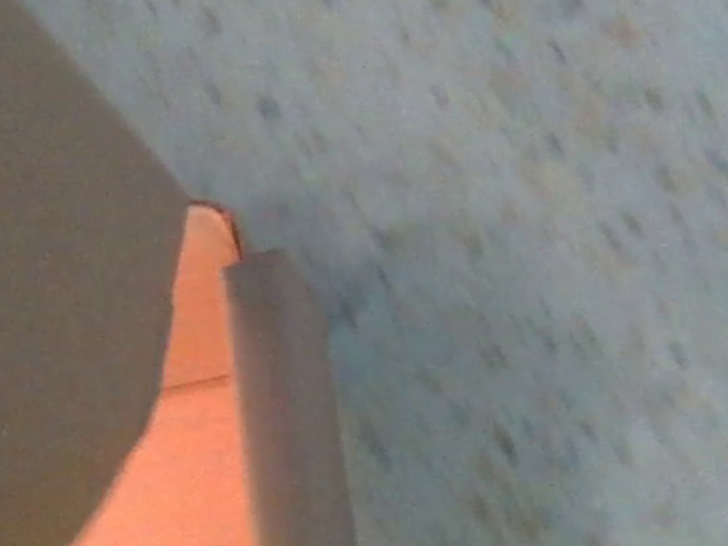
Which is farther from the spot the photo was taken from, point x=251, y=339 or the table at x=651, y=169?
The table at x=651, y=169 is further.
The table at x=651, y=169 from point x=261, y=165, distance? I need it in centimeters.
5.5 centimeters
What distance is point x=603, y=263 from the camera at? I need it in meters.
Its depth is about 0.112 meters.
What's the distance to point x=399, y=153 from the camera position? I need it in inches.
Roughly 4.5 inches from the viewpoint.
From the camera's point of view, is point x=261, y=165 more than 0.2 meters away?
no
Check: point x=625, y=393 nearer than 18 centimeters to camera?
yes
